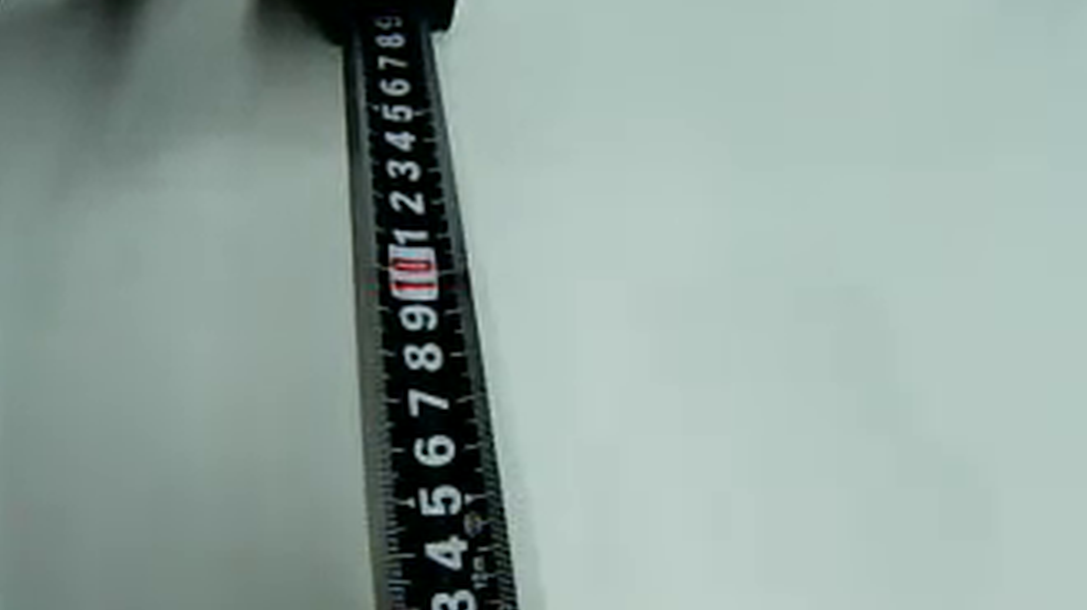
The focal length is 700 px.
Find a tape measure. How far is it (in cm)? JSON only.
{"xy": [443, 545], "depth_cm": 11.8}
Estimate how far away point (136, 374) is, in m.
0.155
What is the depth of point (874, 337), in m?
0.154
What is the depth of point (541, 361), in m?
0.153
